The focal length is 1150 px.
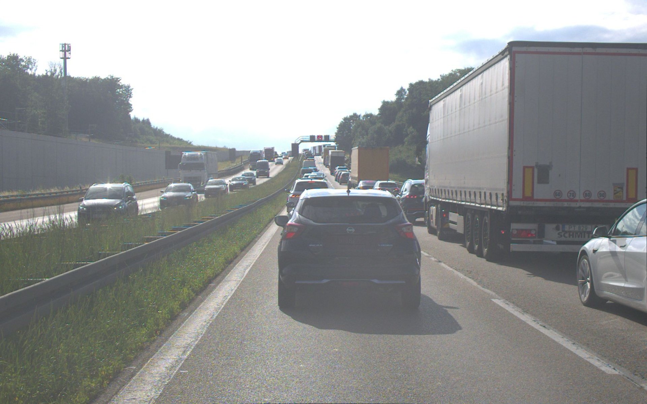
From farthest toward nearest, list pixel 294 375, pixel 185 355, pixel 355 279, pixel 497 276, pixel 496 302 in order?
pixel 497 276 > pixel 496 302 > pixel 355 279 > pixel 185 355 > pixel 294 375

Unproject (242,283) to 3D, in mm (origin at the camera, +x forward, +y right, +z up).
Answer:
(17617, -1198, -1306)

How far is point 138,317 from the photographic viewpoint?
446 inches

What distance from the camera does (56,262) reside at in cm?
1121

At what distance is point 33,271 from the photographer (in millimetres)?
9455

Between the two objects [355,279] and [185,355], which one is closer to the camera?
[185,355]

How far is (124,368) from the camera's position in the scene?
30.3 ft

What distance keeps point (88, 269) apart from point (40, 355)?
369 centimetres

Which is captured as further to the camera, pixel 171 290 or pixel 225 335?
pixel 171 290

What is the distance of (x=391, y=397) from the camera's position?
836 centimetres

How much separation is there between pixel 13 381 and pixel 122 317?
13.3ft

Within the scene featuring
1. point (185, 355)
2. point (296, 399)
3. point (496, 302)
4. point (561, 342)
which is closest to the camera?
point (296, 399)

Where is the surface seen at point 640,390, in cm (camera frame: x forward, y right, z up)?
(876, 242, -145)

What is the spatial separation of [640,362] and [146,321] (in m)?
5.03

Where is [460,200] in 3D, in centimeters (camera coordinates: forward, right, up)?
(2884, 347, -6)

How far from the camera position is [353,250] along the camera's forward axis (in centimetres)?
1345

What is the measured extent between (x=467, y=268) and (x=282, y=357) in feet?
35.9

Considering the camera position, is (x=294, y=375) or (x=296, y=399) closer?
(x=296, y=399)

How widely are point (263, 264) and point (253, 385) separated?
1275 cm

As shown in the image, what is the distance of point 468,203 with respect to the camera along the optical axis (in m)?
27.4

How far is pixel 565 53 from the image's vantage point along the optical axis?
20082 mm

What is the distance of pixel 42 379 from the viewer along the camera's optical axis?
24.6 ft

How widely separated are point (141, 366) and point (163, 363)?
197mm
